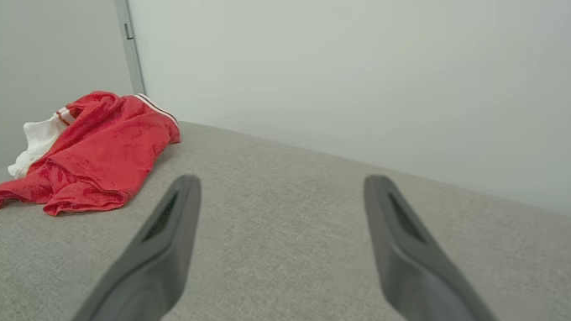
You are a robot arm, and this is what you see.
Query: the point at 486,84 or the point at 193,8 nearer to camera
Result: That's the point at 486,84.
Query: Estimate how far from the lens the point at 557,185 is.
Result: About 0.538 metres.
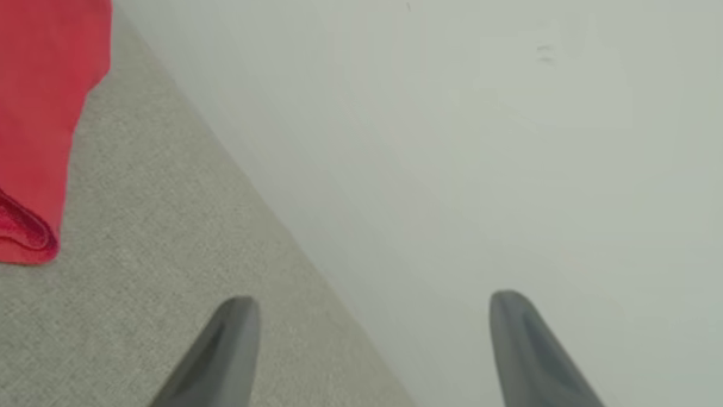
Query: the point at 359,289 or the point at 189,288 nearer to camera
Result: That's the point at 189,288.
Query: Estimate how far from the lens the point at 334,302 is.
Result: About 0.452 metres.
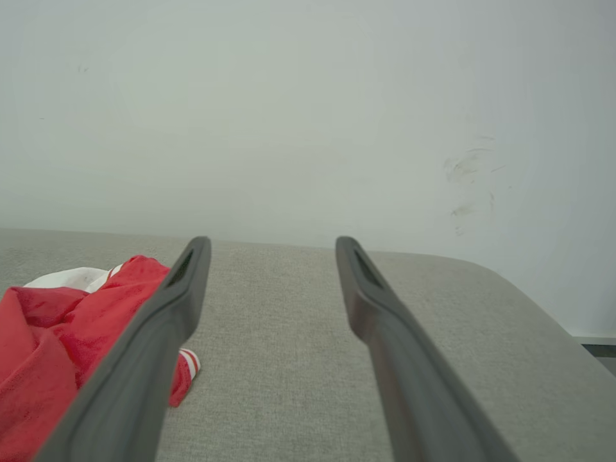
Query: the point at 275,354 or the point at 384,344 nearer to camera
Result: That's the point at 384,344.
Query: Estimate how far from the lens the point at 120,318 is.
Result: About 0.223 metres.
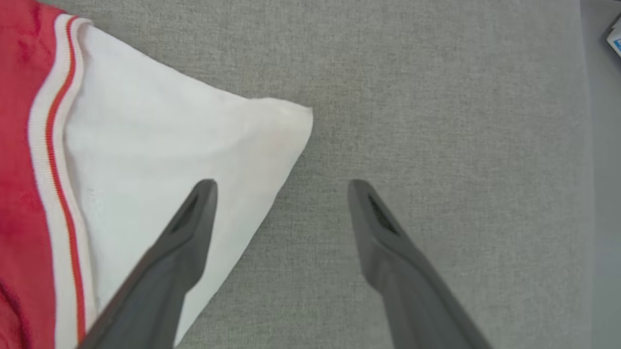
Query: the point at 485,5 or the point at 231,236 nearer to camera
Result: That's the point at 231,236.
Query: Estimate how far from the lens the point at 145,238 is.
Result: About 0.157 metres.
